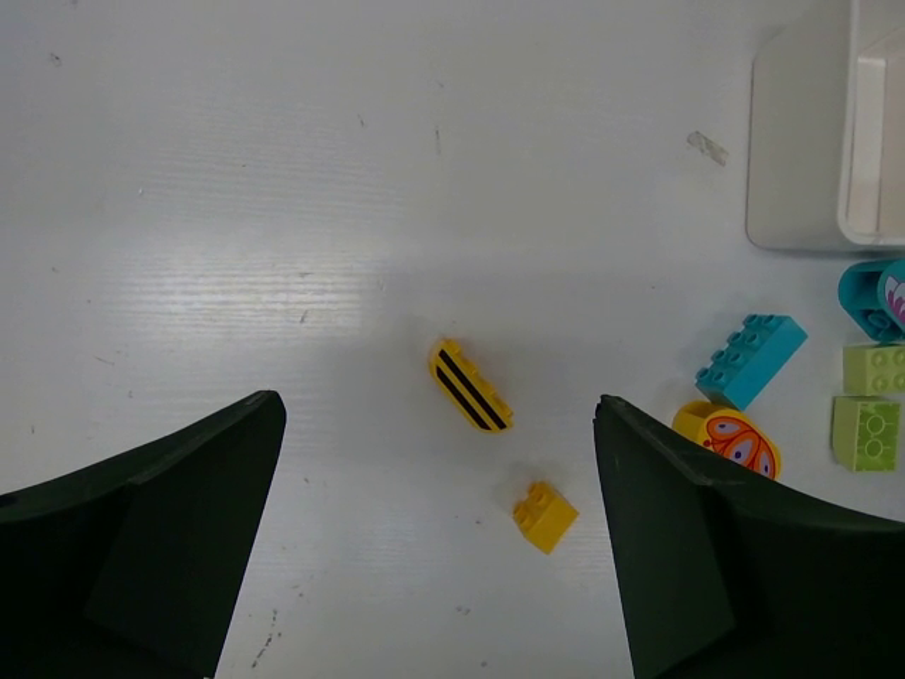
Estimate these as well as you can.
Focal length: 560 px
(1) distance camera the small yellow lego near (545, 515)
Give it in inches.
Solution: 12.8
(2) is the small yellow lego near (545, 515) over 2 in wide
Solution: Nope.
(3) What's the distance from my viewpoint to the green brick near (866, 423)? Give it in inches.
Solution: 14.2
